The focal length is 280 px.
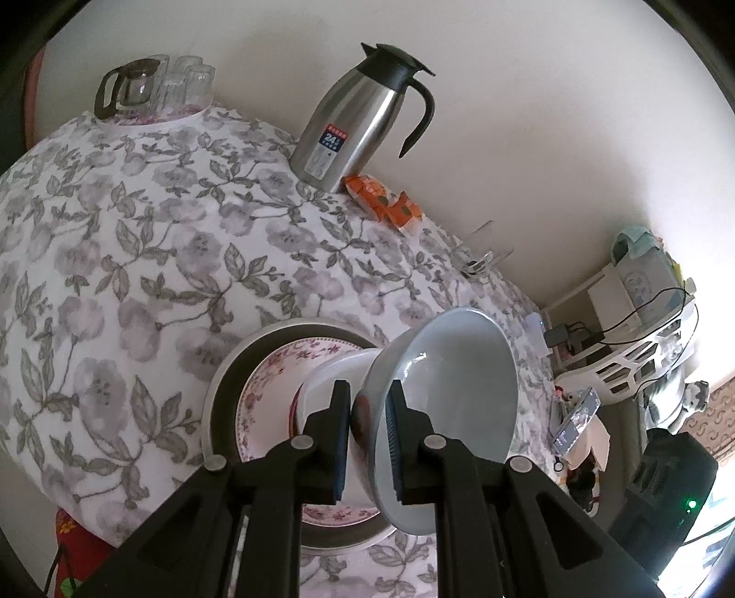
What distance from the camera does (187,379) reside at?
21.9cm

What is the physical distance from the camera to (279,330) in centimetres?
26.0

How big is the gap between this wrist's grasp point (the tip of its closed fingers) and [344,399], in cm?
3.0

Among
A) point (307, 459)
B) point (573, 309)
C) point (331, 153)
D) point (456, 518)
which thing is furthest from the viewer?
point (573, 309)

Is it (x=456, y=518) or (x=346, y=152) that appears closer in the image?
(x=456, y=518)

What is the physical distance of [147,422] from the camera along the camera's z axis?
180 mm

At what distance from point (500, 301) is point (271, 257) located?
20.12 inches

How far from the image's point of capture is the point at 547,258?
0.67 m

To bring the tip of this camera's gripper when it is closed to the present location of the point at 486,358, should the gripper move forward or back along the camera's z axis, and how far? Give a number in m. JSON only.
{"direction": "forward", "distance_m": 0.022}

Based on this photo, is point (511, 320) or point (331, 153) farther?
point (511, 320)

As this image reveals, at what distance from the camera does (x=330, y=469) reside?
0.07m

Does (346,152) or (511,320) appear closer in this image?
(346,152)

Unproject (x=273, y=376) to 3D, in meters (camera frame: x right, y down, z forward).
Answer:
(-0.086, 0.056, 0.247)

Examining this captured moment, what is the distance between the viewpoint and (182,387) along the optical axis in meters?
0.21

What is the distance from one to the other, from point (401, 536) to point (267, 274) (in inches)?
13.55

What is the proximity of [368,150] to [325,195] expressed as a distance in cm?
10.6

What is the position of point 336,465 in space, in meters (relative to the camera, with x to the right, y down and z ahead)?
(-0.009, 0.043, 0.073)

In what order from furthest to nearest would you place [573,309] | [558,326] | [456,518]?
[573,309] > [558,326] > [456,518]

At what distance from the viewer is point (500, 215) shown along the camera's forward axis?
606 millimetres

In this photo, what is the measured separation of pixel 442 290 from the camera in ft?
1.62

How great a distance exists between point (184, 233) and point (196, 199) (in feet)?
0.21

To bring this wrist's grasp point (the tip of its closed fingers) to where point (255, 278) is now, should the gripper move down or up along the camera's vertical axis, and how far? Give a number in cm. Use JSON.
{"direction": "up", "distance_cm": 7.8}

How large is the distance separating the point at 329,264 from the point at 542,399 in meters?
0.54

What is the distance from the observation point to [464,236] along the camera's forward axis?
670 mm

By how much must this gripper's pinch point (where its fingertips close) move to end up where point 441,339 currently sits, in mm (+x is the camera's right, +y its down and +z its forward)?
(41, -22, 18)

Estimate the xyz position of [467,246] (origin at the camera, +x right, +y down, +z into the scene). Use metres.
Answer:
(0.205, -0.141, 0.535)

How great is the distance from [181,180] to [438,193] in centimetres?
52.6
